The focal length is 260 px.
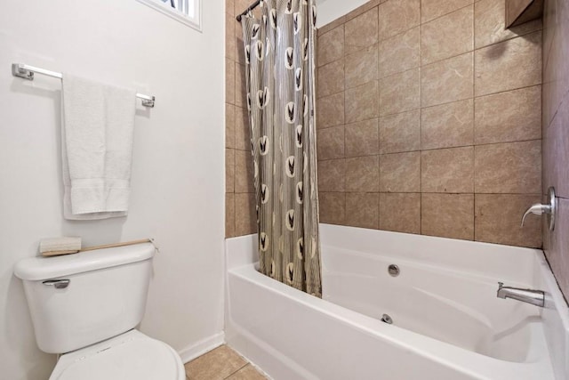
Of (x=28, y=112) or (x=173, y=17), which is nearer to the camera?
(x=28, y=112)

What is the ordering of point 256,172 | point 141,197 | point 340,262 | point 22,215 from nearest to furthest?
point 22,215 → point 141,197 → point 256,172 → point 340,262

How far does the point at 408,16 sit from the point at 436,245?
154 cm

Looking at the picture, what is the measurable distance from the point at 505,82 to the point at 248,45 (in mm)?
1498

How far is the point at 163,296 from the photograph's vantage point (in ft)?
4.67

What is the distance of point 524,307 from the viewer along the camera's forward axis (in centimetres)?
119

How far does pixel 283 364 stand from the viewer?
130 centimetres

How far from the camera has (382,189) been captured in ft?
6.25

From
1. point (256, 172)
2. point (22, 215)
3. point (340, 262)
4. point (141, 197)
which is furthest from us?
point (340, 262)

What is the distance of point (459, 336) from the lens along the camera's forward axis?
1.37m

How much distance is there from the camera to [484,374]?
0.73 meters

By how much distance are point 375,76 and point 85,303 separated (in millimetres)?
2161

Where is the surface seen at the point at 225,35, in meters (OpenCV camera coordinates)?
(-0.38, -0.99, 1.66)

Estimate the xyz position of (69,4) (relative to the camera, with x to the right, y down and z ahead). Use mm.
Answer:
(-915, -788, 1105)

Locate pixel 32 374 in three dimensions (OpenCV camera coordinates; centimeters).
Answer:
(-103, 75, 106)

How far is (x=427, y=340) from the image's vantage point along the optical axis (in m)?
0.90

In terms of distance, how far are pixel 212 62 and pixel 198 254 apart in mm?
1176

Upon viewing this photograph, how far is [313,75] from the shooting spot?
1345 mm

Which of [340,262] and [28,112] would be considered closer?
[28,112]

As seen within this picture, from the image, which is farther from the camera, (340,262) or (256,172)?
(340,262)

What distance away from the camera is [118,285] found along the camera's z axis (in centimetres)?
110

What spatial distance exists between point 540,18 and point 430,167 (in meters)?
0.89

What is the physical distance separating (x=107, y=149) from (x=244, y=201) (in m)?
0.83
